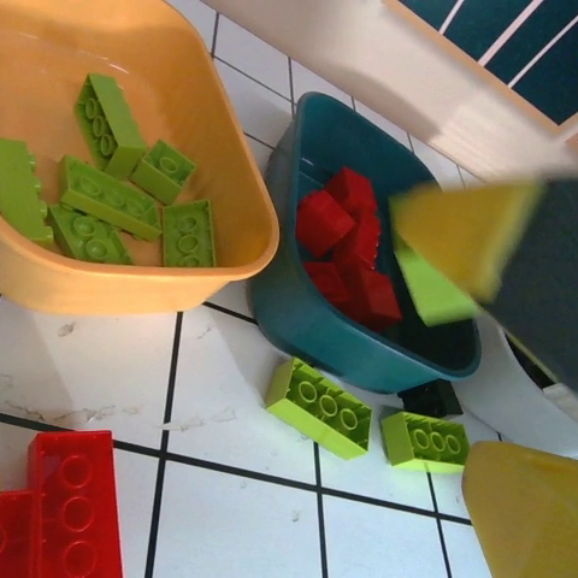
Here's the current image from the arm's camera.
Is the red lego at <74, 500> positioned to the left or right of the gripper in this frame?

Left, judging by the image.

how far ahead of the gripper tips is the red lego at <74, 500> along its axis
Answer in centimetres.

Estimated 6.1 cm.

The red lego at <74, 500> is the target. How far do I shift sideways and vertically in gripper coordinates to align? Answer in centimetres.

It's 6.0 cm to the left and 8.4 cm down in the gripper's frame.

